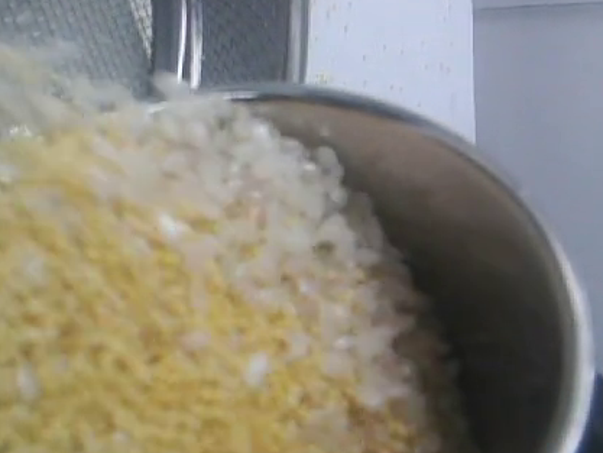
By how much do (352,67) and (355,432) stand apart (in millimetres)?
250

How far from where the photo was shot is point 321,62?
0.968ft

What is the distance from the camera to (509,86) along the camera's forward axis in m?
0.884

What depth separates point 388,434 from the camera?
8.9 centimetres

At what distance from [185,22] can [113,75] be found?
0.083 feet

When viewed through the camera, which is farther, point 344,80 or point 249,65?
point 344,80

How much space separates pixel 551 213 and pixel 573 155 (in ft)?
0.251

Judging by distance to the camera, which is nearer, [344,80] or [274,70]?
[274,70]

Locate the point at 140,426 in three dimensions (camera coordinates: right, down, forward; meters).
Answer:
(-0.017, 0.021, 0.077)

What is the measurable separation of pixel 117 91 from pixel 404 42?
0.640 feet

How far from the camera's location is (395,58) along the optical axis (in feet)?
1.132

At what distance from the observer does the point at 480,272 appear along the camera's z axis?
0.099m

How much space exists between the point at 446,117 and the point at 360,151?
0.306m

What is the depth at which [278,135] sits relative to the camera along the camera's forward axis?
0.104 meters

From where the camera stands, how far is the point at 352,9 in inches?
12.18

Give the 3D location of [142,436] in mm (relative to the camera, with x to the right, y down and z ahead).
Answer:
(-17, 22, 76)

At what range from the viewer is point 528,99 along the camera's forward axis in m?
0.874

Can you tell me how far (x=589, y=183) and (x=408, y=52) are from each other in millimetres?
574

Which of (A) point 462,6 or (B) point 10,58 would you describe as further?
(A) point 462,6

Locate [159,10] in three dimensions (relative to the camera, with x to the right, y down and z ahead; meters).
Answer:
(-0.040, -0.061, 0.196)

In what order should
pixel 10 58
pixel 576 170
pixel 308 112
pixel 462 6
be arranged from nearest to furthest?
1. pixel 308 112
2. pixel 10 58
3. pixel 462 6
4. pixel 576 170

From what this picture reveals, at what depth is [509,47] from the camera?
0.872 m

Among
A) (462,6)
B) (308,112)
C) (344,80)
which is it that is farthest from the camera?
(462,6)
